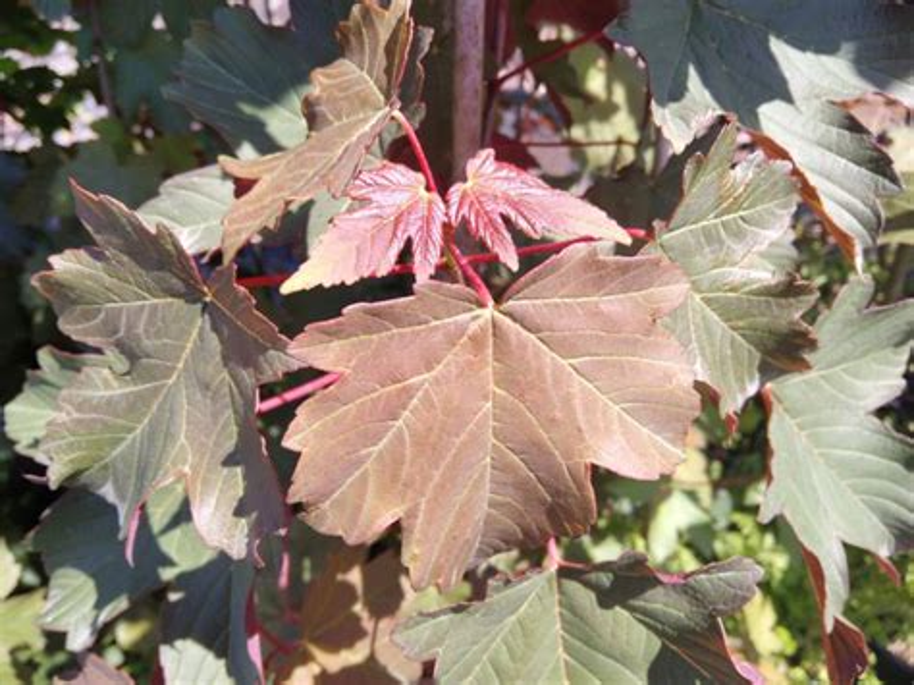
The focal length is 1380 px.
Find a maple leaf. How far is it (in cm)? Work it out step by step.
Pixel: (490, 408)
Edges: (290, 493), (672, 338)
Apparent size = √((672 − 290)² + (493 − 338)²) = 412 px
Real size ≈ 11.0 cm
Depth = focal length × real size / apparent size = 1380 × 11.0 / 412 = 36.8 cm
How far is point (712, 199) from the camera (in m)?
0.399
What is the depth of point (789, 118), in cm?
45.0
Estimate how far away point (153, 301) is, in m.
0.403
